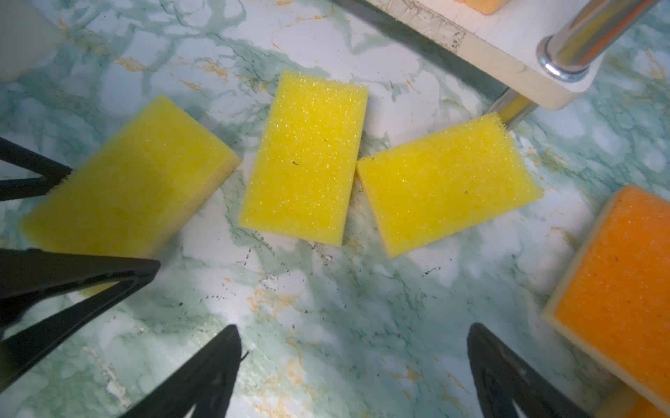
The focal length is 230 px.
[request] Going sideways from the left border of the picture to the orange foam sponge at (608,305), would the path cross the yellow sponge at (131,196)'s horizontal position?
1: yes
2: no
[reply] 1: yes
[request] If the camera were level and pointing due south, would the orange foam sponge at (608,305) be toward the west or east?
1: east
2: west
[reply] 2: west
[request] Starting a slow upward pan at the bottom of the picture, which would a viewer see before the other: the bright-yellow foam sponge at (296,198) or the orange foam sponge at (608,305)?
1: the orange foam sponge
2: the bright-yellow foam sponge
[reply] 1: the orange foam sponge
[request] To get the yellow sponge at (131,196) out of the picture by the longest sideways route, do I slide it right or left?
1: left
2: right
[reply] 2: right
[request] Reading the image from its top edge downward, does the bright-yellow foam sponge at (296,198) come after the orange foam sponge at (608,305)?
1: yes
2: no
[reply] 2: no
